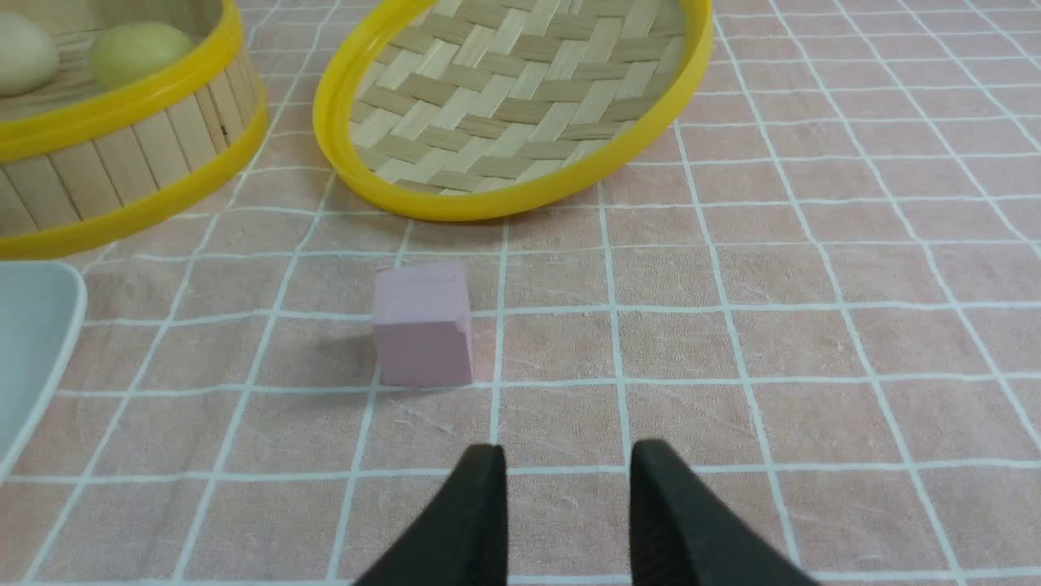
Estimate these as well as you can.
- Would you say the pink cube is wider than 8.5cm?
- Nope.
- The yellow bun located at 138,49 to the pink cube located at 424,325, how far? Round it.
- Approx. 26cm.
